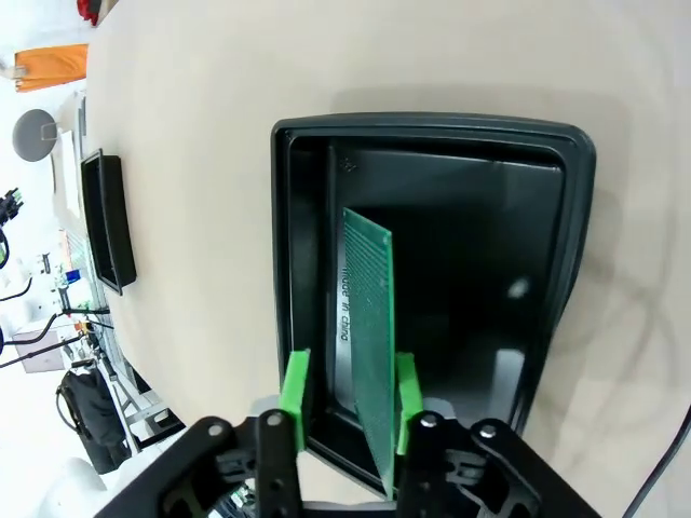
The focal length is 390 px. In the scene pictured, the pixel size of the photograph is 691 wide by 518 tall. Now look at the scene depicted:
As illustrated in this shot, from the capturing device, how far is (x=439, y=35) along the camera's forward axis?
0.14 meters

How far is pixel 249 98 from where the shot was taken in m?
0.23

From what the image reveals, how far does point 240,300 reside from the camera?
290 mm

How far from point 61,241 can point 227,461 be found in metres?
2.44

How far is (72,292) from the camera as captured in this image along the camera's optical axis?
1369mm

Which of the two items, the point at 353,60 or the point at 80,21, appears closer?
the point at 353,60

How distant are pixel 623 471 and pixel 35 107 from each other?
11.263 feet

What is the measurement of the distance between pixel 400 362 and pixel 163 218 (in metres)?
0.30

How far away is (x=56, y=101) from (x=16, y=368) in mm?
2027

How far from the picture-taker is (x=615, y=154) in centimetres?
10.7

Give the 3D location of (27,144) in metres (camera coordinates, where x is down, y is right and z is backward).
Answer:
(-0.578, -1.445, -1.260)

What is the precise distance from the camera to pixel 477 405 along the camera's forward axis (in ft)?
0.56

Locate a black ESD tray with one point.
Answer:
(561, 194)

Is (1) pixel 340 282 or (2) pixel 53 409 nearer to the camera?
(1) pixel 340 282

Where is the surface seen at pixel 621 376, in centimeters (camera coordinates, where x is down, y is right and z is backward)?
(4.2, 11.0, -12.2)

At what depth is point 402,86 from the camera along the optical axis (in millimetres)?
156

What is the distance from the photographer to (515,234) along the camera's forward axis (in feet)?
0.46

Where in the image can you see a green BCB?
[369, 325]

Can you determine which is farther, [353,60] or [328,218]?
[328,218]
